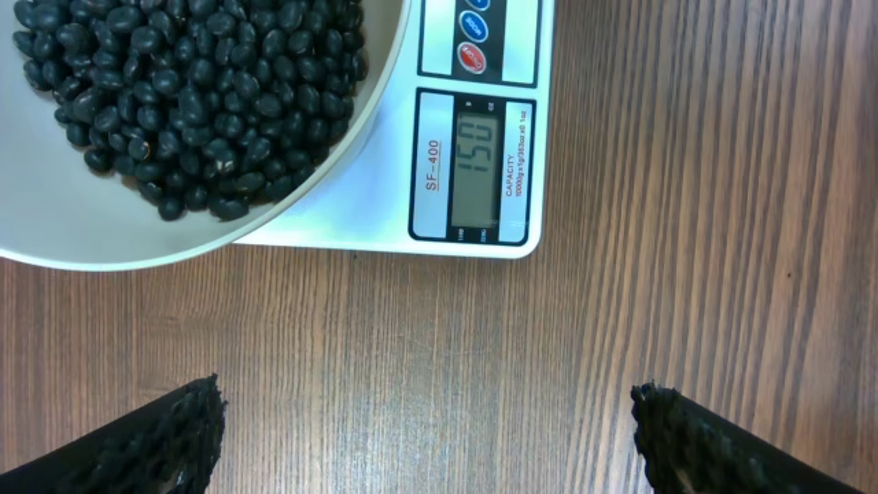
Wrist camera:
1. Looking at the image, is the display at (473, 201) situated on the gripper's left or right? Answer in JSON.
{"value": "right"}
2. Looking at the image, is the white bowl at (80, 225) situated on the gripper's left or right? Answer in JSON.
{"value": "left"}
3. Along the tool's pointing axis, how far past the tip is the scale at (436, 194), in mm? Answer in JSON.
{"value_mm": 119}
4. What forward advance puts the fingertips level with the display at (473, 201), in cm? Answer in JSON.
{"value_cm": 12.0}
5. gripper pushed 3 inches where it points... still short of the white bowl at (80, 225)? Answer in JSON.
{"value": false}
